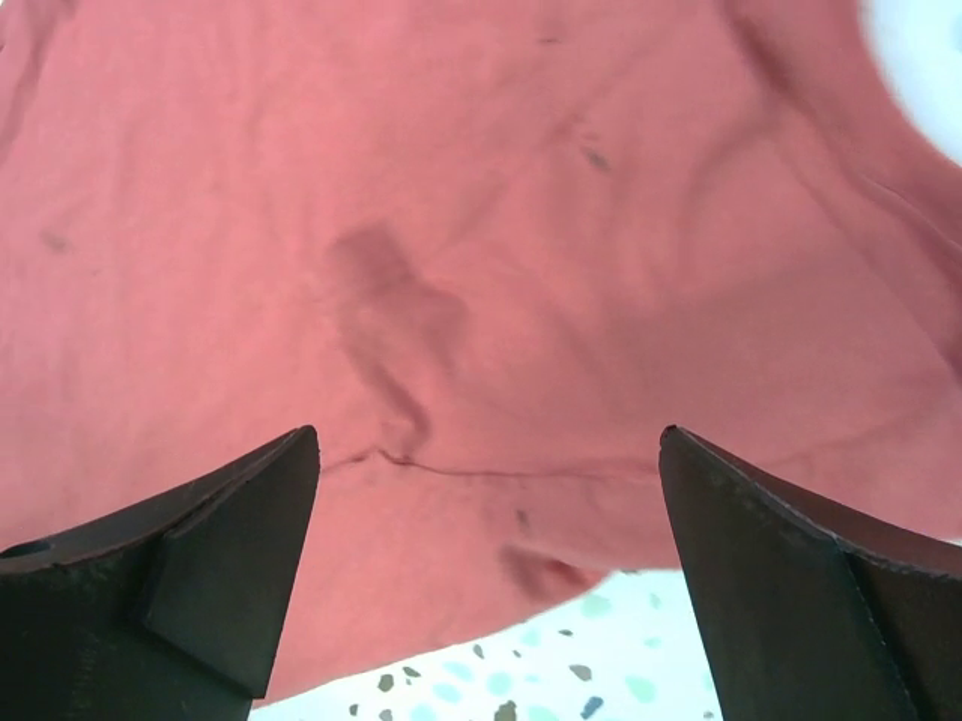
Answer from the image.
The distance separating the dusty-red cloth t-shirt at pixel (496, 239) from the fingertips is 11 cm.
